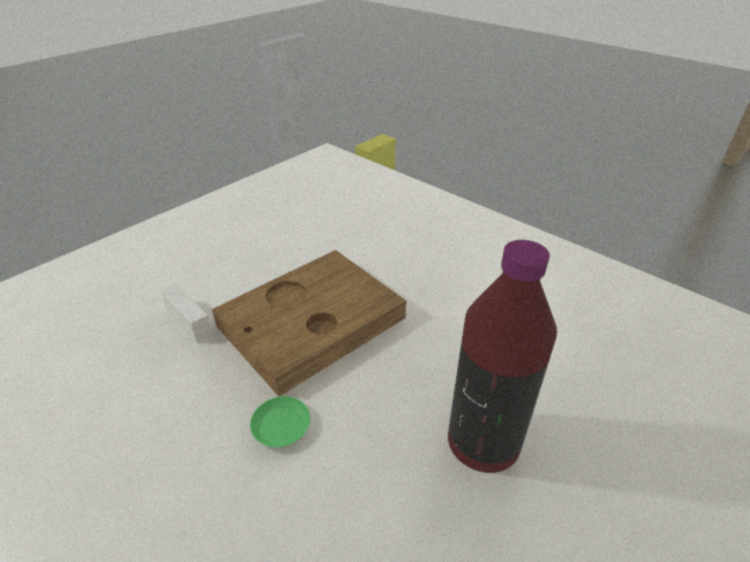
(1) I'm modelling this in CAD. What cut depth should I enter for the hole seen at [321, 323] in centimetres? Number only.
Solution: 1.2
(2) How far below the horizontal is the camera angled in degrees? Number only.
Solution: 39
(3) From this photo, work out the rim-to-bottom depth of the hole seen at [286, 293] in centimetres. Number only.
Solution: 0.7
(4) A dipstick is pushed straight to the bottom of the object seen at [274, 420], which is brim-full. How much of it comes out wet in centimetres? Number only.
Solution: 0.7
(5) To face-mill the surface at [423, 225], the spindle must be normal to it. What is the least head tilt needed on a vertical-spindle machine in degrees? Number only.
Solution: 0
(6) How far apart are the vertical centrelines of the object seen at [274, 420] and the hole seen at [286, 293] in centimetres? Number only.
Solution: 16.3
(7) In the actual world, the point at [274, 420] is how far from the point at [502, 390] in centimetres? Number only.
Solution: 22.6
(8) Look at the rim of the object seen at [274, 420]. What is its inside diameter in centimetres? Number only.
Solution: 5.4
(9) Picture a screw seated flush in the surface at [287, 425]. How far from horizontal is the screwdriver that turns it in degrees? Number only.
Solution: 90
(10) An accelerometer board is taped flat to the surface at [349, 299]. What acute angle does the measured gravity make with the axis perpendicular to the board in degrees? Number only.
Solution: 0
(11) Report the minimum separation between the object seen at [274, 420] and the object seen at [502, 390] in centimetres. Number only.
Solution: 12.9
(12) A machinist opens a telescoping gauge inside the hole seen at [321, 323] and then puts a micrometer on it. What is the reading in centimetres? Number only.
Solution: 3.4
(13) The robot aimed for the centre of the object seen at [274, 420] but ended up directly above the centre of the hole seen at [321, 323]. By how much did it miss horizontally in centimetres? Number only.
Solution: 11.7
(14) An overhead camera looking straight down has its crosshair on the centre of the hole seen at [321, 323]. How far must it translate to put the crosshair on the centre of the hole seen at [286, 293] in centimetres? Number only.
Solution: 6.7
